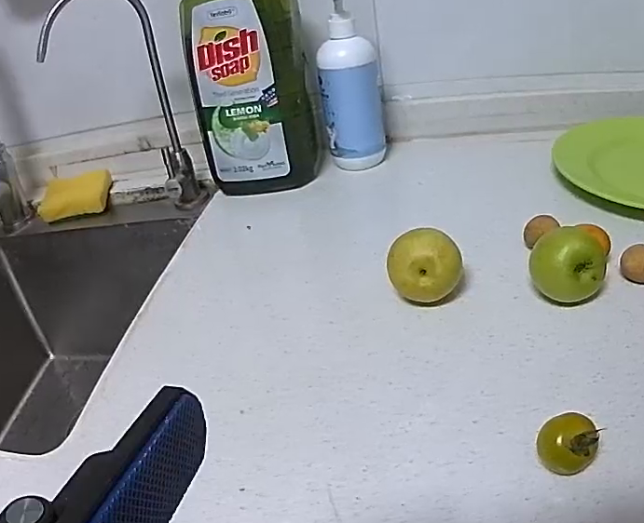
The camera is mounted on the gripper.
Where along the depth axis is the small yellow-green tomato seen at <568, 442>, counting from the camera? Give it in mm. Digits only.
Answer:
235
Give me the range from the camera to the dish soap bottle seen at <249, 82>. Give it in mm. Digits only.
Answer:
522
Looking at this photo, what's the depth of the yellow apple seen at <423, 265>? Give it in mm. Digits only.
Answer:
363
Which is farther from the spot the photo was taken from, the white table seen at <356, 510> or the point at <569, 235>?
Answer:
point at <569, 235>
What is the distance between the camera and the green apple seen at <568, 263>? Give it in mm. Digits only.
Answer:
330
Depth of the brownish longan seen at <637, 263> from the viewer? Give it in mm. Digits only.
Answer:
344
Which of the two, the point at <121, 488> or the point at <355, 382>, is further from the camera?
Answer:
point at <355, 382>
